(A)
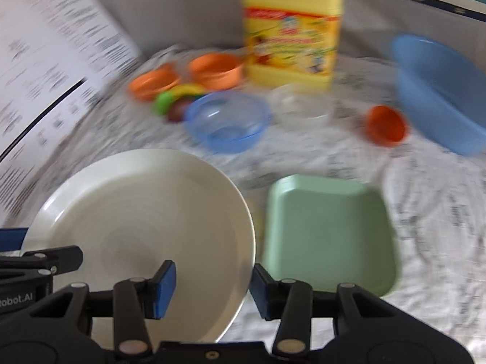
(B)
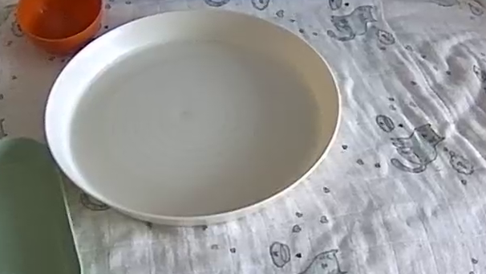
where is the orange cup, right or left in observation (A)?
Right
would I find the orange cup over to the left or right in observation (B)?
Left
